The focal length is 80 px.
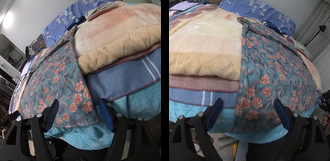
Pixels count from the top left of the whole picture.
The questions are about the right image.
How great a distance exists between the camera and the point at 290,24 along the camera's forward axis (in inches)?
42.45

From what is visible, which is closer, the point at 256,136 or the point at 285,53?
the point at 256,136

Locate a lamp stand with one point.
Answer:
[321, 29]

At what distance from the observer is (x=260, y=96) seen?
0.132 meters

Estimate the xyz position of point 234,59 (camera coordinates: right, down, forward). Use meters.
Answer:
(-0.027, -0.036, 0.129)

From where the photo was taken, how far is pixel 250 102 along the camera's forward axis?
12.1 centimetres

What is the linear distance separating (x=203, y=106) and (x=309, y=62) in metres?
0.764

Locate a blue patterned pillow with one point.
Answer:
(260, 9)

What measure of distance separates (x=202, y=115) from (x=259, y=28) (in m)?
0.414

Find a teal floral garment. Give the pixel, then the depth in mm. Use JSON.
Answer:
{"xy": [270, 77], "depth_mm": 148}

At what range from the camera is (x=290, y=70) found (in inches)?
8.54

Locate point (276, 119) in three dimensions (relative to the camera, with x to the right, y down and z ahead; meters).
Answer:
(0.057, 0.083, 0.139)

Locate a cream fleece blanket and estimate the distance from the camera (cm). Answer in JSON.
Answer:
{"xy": [200, 49], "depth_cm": 12.2}

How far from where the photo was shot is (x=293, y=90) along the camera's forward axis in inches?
7.02

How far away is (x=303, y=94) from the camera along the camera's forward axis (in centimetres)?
21.4

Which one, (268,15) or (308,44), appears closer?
(268,15)

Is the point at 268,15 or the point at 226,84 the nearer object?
the point at 226,84

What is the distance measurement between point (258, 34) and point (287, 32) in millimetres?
1340

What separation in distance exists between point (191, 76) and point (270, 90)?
150 mm

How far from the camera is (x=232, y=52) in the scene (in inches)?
5.73

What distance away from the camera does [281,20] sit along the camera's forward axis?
3.334ft
